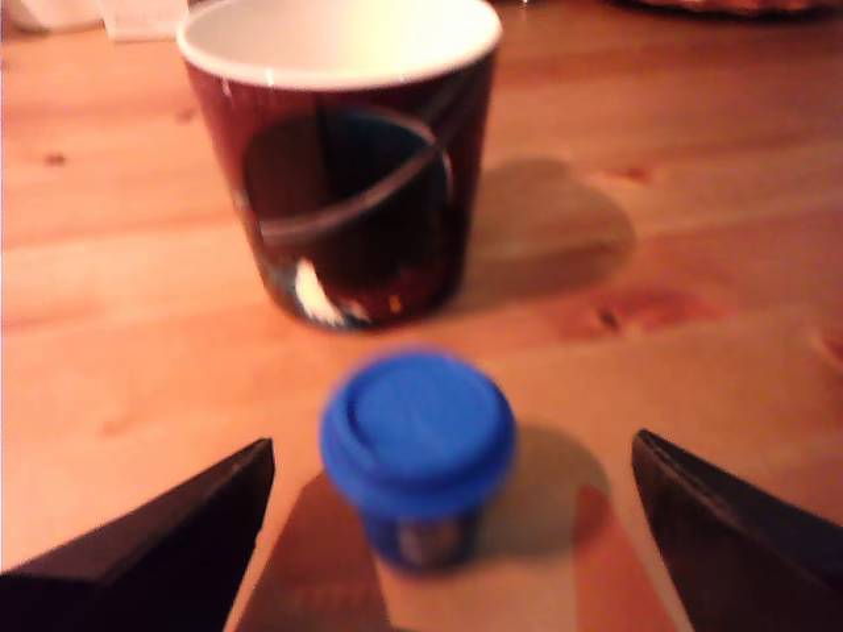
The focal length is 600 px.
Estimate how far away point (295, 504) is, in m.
0.141
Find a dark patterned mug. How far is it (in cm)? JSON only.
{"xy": [344, 105], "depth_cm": 12.9}
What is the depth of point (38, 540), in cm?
13.4
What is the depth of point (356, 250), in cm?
15.9
